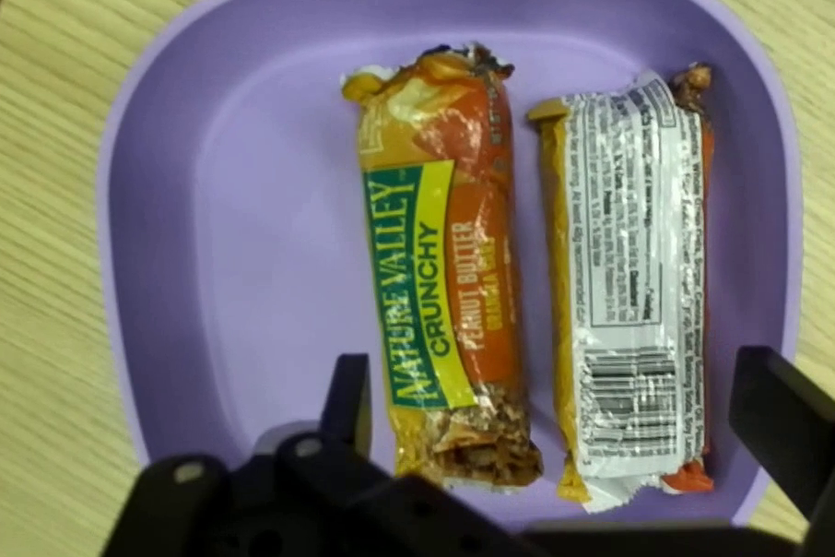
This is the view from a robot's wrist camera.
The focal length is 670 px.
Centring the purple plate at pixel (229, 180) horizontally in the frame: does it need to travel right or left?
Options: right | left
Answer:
right
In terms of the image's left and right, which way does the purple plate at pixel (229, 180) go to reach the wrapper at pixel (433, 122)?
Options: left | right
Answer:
right
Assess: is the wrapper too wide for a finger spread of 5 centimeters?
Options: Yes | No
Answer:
No
